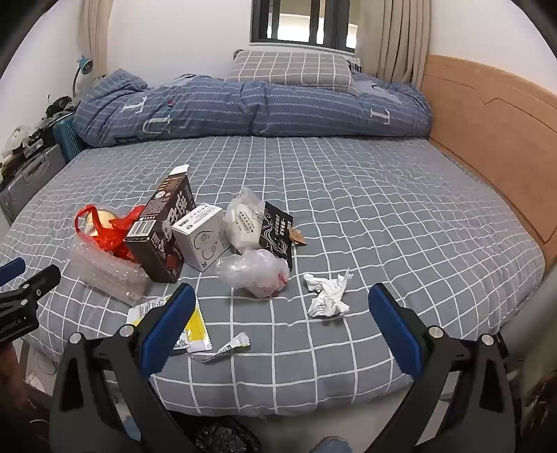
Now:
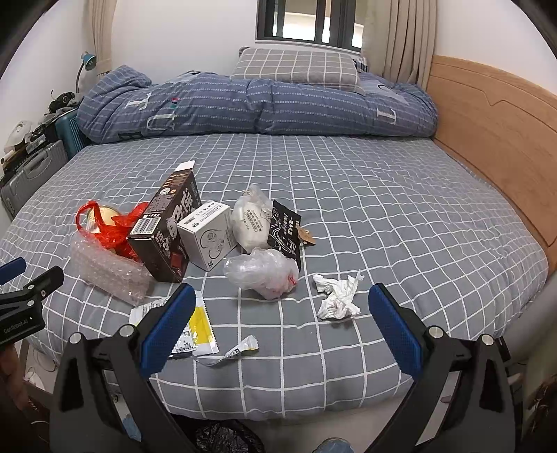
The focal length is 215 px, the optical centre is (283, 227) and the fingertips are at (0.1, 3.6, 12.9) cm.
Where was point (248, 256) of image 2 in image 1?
[239, 257]
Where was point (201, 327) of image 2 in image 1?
[195, 324]
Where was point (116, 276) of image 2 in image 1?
[114, 277]
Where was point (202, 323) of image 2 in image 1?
[196, 321]
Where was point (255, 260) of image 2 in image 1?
[246, 260]
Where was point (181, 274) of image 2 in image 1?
[176, 275]
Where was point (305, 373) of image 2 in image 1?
[298, 369]
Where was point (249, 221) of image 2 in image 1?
[241, 222]
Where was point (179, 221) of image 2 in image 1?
[173, 223]
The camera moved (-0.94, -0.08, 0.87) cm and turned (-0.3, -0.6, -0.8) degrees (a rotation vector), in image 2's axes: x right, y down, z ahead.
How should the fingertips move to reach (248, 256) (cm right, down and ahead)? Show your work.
Same point in image 1: (239, 257)
Lens distortion: small
Corrected for the turn = (239, 257) rotated by (0.3, 0.6, 0.8) degrees = (241, 255)
Disparity in x = 241 - 248 = -7 px, too small to triangulate
Estimated depth ≈ 23.2 cm
Right of the camera = (x - centre x) * depth / focal length = (248 - 283) * 23.2 / 215 = -3.8 cm
Down from the camera = (y - centre y) * depth / focal length = (256 - 227) * 23.2 / 215 = 3.1 cm
Offset = (right, down, depth) - fingertips = (-3.8, 3.1, 23.2) - (0.1, 3.6, 12.9) = (-3.9, -0.5, 10.3) cm
Would closing now pinch that exact spot? no
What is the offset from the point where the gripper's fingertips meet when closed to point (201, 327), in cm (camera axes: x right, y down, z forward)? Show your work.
Same point in image 1: (195, 324)
Lens distortion: too large to triangulate
Estimated depth ≈ 20.9 cm
Right of the camera ≈ -9.2 cm
Down from the camera ≈ 11.1 cm
Offset = (right, down, depth) - fingertips = (-9.2, 11.1, 20.9) - (0.1, 3.6, 12.9) = (-9.3, 7.5, 8.0) cm
Would closing now pinch that exact spot? no
